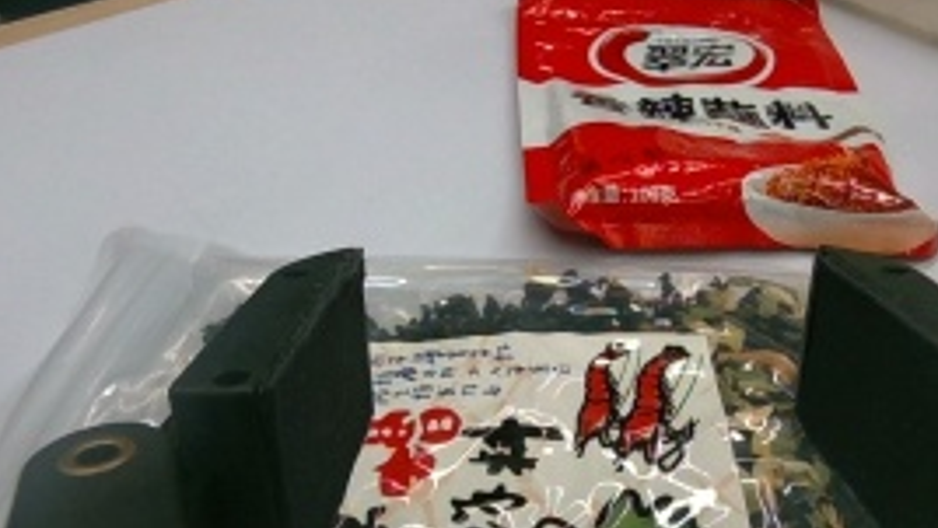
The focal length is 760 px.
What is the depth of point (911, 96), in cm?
35.0
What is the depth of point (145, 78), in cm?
34.5
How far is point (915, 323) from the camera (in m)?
0.09
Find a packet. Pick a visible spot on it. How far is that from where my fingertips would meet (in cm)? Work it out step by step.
Where the fingertips would meet: at (572, 307), depth: about 10.8 cm
Packet: at (701, 138), depth: about 29.2 cm
Forward = object depth - fingertip depth = 29.2 - 10.8 = 18.4 cm
Right of the fingertips: about 5.8 cm
Down from the fingertips: about -7.3 cm
Distance = sqrt(forward^2 + right^2 + down^2) = sqrt(18.4^2 + 5.8^2 + (-7.3)^2) = 20.6 cm
